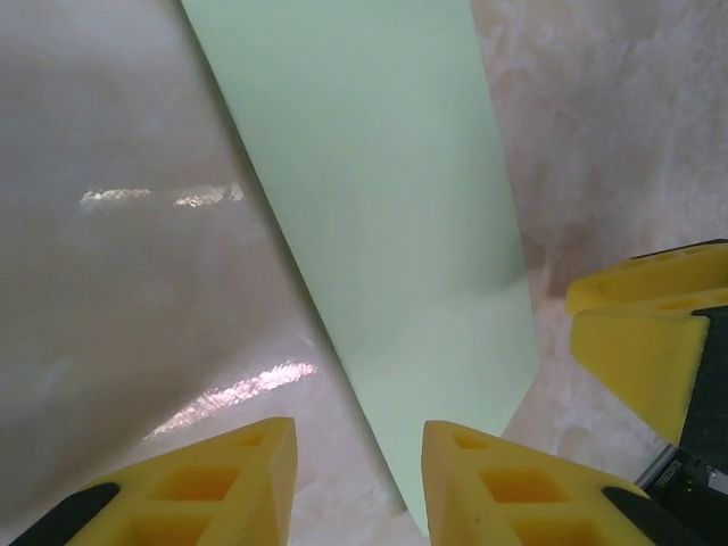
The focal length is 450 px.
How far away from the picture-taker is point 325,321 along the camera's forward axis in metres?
0.126

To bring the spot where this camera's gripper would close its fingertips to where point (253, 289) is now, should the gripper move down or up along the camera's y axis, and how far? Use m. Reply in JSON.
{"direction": "up", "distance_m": 0.031}

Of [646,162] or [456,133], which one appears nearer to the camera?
[456,133]

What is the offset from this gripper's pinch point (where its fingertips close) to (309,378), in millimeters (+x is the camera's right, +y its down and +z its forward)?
(-14, -6, 32)

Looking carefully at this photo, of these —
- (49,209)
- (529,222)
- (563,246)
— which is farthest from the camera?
(563,246)

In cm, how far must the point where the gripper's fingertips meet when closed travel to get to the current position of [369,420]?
5.0

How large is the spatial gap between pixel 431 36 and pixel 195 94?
0.077 meters

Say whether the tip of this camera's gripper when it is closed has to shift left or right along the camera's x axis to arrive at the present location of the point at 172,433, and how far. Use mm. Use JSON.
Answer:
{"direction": "left", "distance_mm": 44}

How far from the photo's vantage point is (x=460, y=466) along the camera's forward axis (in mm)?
70

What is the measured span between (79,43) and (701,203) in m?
0.381

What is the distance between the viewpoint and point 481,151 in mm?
157

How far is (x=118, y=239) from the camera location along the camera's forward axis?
0.091 m

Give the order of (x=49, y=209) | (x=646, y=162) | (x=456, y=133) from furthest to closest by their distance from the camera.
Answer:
(x=646, y=162)
(x=456, y=133)
(x=49, y=209)

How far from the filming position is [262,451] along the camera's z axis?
7.5 centimetres

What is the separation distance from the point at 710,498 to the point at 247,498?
37.3 centimetres

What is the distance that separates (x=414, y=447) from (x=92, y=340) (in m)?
0.111

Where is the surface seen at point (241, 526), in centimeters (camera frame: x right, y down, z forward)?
(-1.4, 3.1, 5.6)

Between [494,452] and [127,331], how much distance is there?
0.077m

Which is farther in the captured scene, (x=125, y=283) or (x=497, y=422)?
(x=497, y=422)

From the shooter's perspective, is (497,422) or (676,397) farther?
(497,422)

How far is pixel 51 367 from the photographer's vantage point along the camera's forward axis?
87 millimetres

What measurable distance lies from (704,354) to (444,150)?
9.0 cm

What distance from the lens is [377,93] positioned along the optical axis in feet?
0.412

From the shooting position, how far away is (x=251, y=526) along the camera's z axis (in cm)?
6.0

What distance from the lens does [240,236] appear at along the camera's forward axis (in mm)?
107

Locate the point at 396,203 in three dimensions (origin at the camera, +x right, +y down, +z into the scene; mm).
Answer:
(12, -22, 136)

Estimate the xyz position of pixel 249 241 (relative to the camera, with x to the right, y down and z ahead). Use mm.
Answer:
(-26, -9, 109)
